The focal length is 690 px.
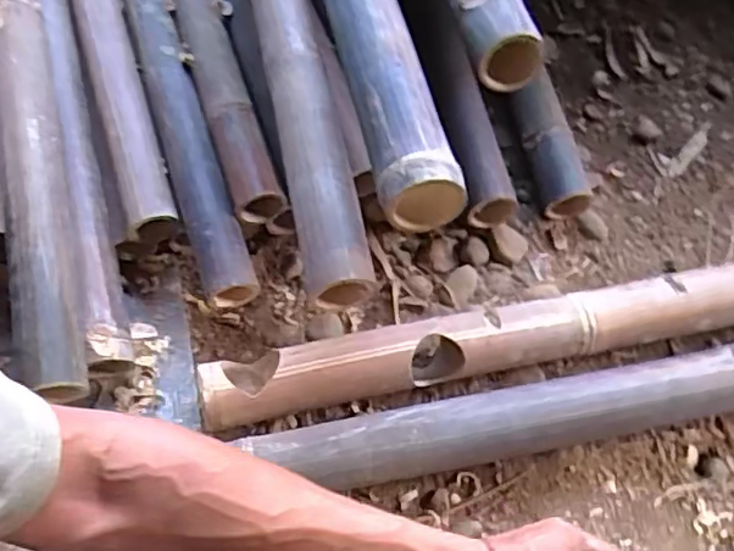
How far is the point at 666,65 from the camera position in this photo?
1.111 m

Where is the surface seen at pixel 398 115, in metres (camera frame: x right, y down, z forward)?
(0.025, -0.131, 0.580)

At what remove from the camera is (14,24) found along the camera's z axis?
2.520ft

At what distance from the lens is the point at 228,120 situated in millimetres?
813

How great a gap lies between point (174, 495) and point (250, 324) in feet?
1.621

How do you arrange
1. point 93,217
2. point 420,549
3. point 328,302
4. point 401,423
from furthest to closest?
1. point 93,217
2. point 401,423
3. point 328,302
4. point 420,549

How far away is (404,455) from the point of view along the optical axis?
0.684 meters

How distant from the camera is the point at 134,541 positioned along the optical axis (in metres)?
0.322

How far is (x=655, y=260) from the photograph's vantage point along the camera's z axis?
94.5 centimetres

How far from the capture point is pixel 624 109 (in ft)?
3.477

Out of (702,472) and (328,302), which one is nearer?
(328,302)

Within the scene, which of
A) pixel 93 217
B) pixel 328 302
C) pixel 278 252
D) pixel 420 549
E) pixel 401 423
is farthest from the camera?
pixel 278 252

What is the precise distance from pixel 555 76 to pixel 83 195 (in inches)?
29.15

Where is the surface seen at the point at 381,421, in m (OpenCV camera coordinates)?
(0.014, 0.149, 0.703)

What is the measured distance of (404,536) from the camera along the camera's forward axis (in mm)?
391

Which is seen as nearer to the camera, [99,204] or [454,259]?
[99,204]

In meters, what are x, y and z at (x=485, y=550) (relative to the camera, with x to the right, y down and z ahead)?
(0.071, 0.166, 0.415)

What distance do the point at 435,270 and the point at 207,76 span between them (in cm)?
37.1

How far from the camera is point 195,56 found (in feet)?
2.835

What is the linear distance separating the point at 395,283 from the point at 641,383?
296 mm

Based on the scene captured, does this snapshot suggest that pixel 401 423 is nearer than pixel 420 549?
No

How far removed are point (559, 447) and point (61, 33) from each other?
0.778 meters

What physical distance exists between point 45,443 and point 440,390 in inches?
21.62
